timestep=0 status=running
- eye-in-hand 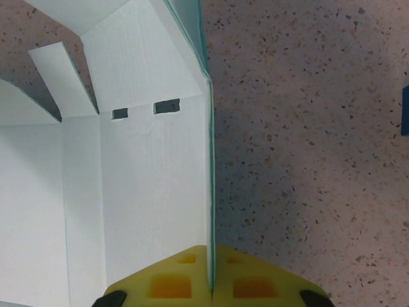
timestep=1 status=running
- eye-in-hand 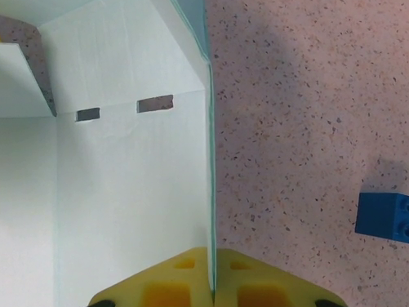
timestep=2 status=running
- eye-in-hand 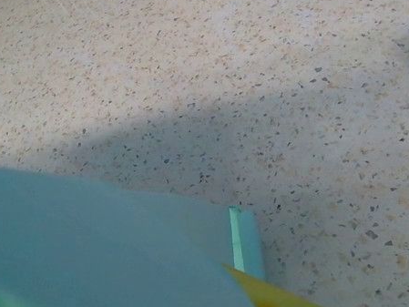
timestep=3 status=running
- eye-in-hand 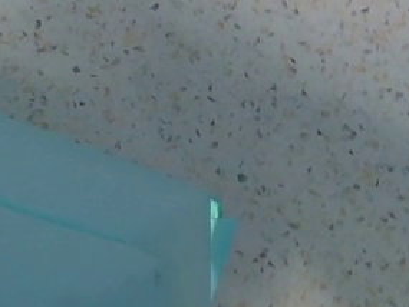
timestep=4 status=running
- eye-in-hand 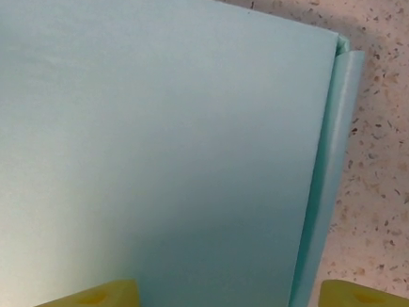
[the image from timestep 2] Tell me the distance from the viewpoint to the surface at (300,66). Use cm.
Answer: 22.8cm.
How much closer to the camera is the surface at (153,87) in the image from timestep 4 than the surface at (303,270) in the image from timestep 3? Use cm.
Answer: 8.1cm.
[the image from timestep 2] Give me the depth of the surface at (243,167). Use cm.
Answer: 20.5cm.
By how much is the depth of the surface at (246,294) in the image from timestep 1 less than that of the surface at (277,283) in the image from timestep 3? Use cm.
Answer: 11.9cm.
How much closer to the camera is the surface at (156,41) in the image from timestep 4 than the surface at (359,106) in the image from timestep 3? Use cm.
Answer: 9.9cm.
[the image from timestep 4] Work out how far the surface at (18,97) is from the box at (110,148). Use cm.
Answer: 3.2cm.
